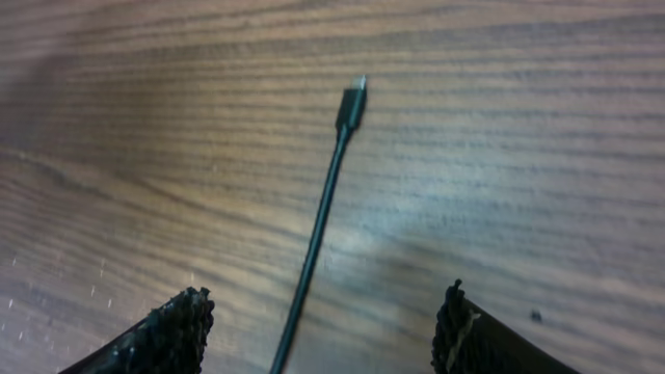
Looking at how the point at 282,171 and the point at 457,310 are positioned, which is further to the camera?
the point at 282,171

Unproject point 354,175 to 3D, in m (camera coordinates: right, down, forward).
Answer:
(0.012, -0.005, 0.160)

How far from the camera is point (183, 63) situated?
0.652 ft

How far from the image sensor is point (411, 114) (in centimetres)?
16.1

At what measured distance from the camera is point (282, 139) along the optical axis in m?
0.173

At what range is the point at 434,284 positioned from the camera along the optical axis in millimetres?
142

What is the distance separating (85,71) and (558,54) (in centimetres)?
26.9

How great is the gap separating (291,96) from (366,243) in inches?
3.38

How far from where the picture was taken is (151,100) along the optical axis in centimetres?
19.8

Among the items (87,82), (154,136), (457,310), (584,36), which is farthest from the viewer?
(87,82)

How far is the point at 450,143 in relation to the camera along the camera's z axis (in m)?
0.154

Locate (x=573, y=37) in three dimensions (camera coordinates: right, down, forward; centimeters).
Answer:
(11.2, -6.8, 15.3)

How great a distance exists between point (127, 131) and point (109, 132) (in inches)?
0.49

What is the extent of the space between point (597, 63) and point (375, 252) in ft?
0.425

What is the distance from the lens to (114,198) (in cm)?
18.7

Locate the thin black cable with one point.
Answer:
[322, 208]

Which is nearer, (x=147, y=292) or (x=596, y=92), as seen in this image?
(x=596, y=92)

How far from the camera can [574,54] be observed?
15.1 centimetres
